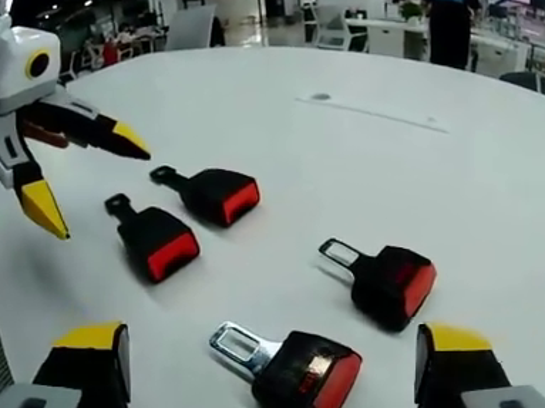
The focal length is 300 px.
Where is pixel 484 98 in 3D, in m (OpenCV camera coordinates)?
(0.530, -0.256, 0.579)

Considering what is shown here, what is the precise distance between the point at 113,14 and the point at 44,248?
22.660ft

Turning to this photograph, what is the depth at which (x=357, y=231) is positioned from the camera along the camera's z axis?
0.849 feet

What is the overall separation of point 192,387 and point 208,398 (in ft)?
0.042

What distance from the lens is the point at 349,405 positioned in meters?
0.139

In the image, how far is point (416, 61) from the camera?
91.7 centimetres

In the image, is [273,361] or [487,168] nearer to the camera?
[273,361]

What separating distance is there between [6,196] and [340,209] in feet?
1.724

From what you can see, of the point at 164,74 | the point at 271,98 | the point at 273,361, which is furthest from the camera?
the point at 164,74

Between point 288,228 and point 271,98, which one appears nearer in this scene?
point 288,228

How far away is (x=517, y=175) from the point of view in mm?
306

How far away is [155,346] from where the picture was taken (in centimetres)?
17.9

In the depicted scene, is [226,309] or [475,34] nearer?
[226,309]

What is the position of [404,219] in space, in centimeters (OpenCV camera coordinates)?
(12.4, 1.5, 26.4)

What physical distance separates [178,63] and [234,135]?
903 millimetres

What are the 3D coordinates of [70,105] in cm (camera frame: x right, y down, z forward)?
(-19.0, -9.2, 22.7)

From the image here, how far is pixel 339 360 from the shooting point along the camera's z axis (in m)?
0.137

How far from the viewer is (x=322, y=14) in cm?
272.0

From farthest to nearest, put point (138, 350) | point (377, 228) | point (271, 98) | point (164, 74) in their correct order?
1. point (164, 74)
2. point (271, 98)
3. point (377, 228)
4. point (138, 350)

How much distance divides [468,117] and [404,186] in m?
0.321

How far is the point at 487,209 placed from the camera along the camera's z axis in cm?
26.2

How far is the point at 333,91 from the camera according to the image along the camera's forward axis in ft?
1.984

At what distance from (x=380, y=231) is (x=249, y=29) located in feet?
20.572
